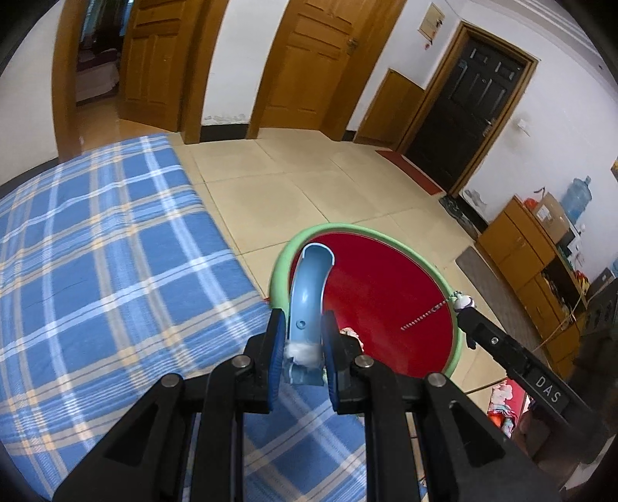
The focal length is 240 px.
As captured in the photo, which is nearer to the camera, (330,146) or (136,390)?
(136,390)

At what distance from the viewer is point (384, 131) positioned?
2285 mm

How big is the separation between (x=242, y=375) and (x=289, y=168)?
1.504 m

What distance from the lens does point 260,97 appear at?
133.4 centimetres

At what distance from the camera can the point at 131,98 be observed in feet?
3.937

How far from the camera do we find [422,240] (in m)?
1.420

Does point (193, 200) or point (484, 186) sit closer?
point (193, 200)

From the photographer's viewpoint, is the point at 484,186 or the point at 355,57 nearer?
the point at 355,57

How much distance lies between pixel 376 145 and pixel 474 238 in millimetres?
1477

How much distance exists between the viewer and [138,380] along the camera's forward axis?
113mm

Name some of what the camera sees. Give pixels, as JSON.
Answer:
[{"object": "blue-and-white checked tablecloth", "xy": [97, 251]}]

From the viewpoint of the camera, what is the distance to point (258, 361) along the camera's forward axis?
0.259ft

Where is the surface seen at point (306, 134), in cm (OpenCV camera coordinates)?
(0.2, -109.9, 195.5)

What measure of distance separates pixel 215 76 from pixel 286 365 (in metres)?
1.544

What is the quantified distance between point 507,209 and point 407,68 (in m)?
1.636

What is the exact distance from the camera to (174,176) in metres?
0.241

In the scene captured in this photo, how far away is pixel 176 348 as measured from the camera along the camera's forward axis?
13.9cm

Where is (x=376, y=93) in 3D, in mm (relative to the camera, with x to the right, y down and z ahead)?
(658, -1531, 1788)
